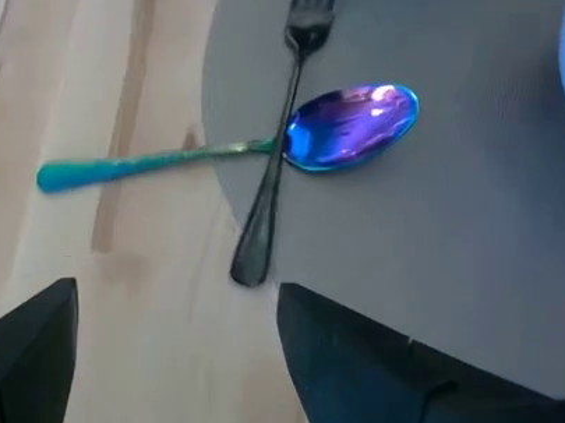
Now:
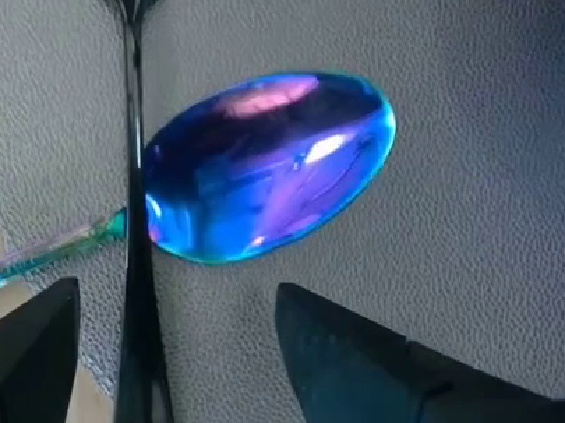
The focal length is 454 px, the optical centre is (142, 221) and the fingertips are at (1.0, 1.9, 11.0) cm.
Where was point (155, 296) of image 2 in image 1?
[277, 182]
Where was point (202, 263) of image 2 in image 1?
[306, 169]
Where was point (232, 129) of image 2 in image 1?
[338, 101]
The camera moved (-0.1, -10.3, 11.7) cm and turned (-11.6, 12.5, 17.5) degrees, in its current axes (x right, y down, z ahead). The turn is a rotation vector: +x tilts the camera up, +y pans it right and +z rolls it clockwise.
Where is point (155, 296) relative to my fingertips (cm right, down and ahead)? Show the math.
Same point in image 1: (277, 182)
Lens distortion: small
With the camera's turn undone = (277, 182) rotated by (11.6, -12.5, -17.5) degrees = (147, 66)
Parallax in y = 66 − 296 = -230 px
Pixels from centre = 66 − 221 = -155 px
Depth = (focal length × move down − pixels from centre × move ahead) / parallax = (454 × (-10.3) − (-155) × 11.7) / (-230) = (-4676.2 − (-1813.5)) / (-230) = -2862.7 / (-230) = 12.4 cm
Right of the camera = (x − centre x) × depth / focal length = (155 − 142) × 12.4 / 454 = 0.4 cm
Down from the camera = (y − centre y) × depth / focal length = (296 − 221) × 12.4 / 454 = 2.0 cm
Offset = (right, down, depth) − fingertips = (0.4, 2.0, 12.4) − (1.0, 1.9, 11.0) = (-0.6, 0.1, 1.4) cm
Would closing now pinch that exact spot? maybe
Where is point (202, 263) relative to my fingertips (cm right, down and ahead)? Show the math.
Same point in image 1: (306, 169)
Lens distortion: small
With the camera's turn undone = (306, 169) rotated by (11.6, -12.5, -17.5) degrees = (171, 45)
Parallax in y = 45 − 263 = -218 px
Pixels from centre = 45 − 221 = -176 px
Depth = (focal length × move down − pixels from centre × move ahead) / parallax = (454 × (-10.3) − (-176) × 11.7) / (-218) = (-4676.2 − (-2059.2)) / (-218) = -2617 / (-218) = 12.0 cm
Right of the camera = (x − centre x) × depth / focal length = (202 − 142) × 12.0 / 454 = 1.6 cm
Down from the camera = (y − centre y) × depth / focal length = (263 − 221) × 12.0 / 454 = 1.1 cm
Offset = (right, down, depth) − fingertips = (1.6, 1.1, 12.0) − (1.0, 1.9, 11.0) = (0.6, -0.8, 1.0) cm
Would closing now pinch that exact spot? maybe
